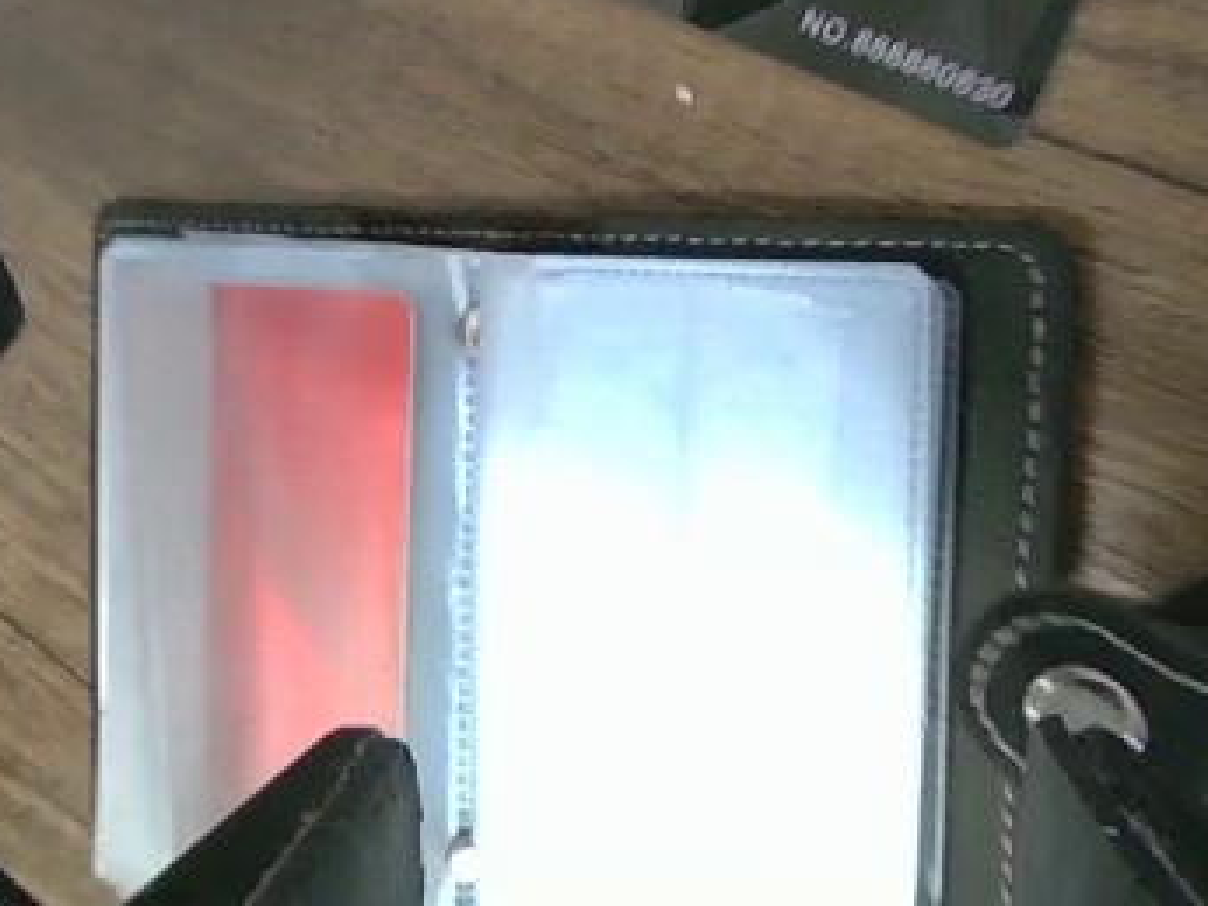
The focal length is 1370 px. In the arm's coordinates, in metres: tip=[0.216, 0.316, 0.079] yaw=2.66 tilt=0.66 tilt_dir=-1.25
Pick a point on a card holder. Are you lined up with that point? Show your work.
Card holder: pixel (1013, 400)
Spot straight below the gripper: (988, 640)
Gap right in the picture ≈ 0.002 m
Gap up in the picture ≈ 0.026 m
Picture right, in the arm's axes = (cos(yaw), sin(yaw)) = (cos(2.66), sin(2.66)) = (-0.886, 0.463)
Picture up, in the arm's axes = (-sin(yaw), cos(yaw)) = (-0.463, -0.886)
Move = gap right · picture right + gap up · picture up = 0.002 · (-0.886, 0.463) + 0.026 · (-0.463, -0.886) = (-0.014, -0.022) m
Goal = tip + move = (0.216, 0.316) + (-0.014, -0.022) = (0.202, 0.294) m
Distance to move = √((-0.014)² + (-0.022)²) = 0.026 m
Lined up (within 0.02 m)? 0.026 ≥ 0.02, so no
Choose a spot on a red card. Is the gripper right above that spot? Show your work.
Red card: pixel (302, 494)
Spot straight below the gripper: (988, 640)
Gap right in the picture ≈ -0.099 m
Gap up in the picture ≈ 0.010 m
Picture right, in the arm's axes = (cos(yaw), sin(yaw)) = (cos(2.66), sin(2.66)) = (-0.886, 0.463)
Picture up, in the arm's axes = (-sin(yaw), cos(yaw)) = (-0.463, -0.886)
Move = gap right · picture right + gap up · picture up = -0.099 · (-0.886, 0.463) + 0.010 · (-0.463, -0.886) = (0.083, -0.055) m
Goal = tip + move = (0.216, 0.316) + (0.083, -0.055) = (0.299, 0.261) m
Distance to move = √(0.083² + (-0.055)²) = 0.100 m
Lined up (within 0.02 m)? 0.100 ≥ 0.02, so no
